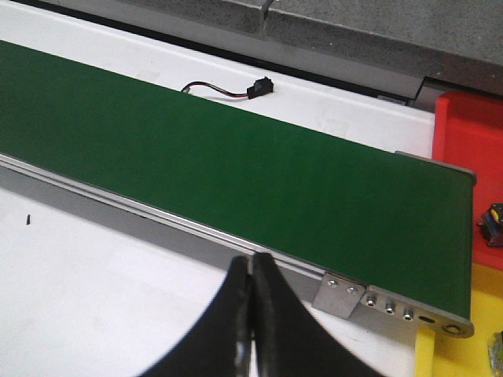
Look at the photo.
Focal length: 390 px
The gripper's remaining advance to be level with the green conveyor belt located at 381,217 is eight inches.
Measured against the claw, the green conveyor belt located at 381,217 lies right.
